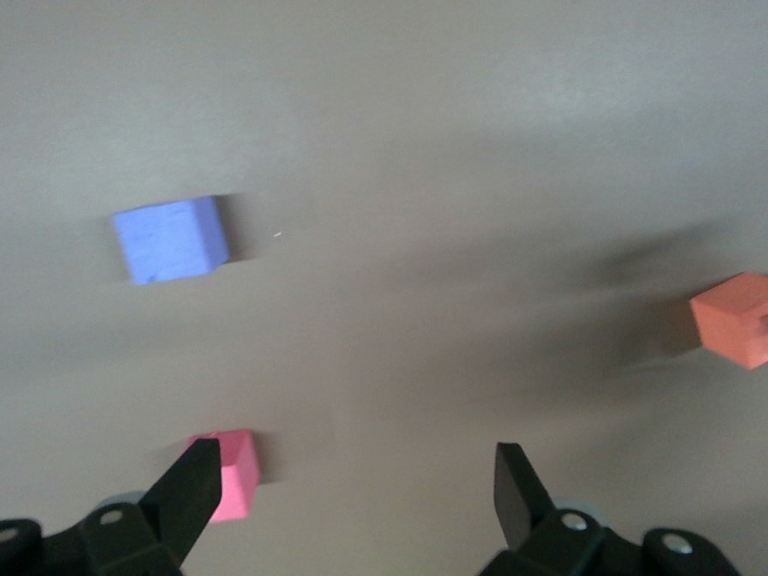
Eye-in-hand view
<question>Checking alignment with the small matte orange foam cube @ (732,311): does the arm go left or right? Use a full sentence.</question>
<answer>Aligning the TCP with the small matte orange foam cube @ (732,311) requires a shift to the right.</answer>
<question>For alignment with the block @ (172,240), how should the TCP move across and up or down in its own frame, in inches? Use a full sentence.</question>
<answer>The alignment correction needed for the block @ (172,240) in the tool frame is 6.3 inches to the left and 3.4 inches up.</answer>
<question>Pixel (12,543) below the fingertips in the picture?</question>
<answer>Yes.</answer>
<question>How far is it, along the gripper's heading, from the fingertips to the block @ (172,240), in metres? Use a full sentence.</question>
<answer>The forward distance from the fingertips along the tool axis to the block @ (172,240) is 0.206 metres.</answer>
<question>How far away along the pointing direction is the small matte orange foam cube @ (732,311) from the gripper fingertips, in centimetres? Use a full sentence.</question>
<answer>Only counting the approach direction, the small matte orange foam cube @ (732,311) is forward of the fingertip plane by 26.7 centimetres.</answer>
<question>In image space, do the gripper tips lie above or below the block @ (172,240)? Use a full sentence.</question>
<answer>In the photo, the gripper tips are below the block @ (172,240).</answer>
